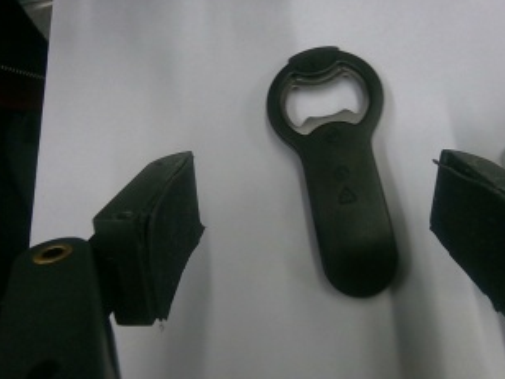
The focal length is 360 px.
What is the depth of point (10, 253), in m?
0.212
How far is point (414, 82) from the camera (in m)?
0.146
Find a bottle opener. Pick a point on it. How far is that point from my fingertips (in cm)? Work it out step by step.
Where the fingertips would meet: at (317, 202), depth ≈ 11.2 cm
Bottle opener: at (338, 189), depth ≈ 12.9 cm
Ahead = object depth - fingertip depth = 12.9 - 11.2 = 1.7 cm
Right of the fingertips ≈ 0.9 cm
Down from the fingertips ≈ -0.4 cm
Distance = sqrt(ahead^2 + right^2 + down^2) = sqrt(1.7^2 + 0.9^2 + (-0.4)^2) = 2.0 cm
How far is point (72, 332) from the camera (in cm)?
5.2
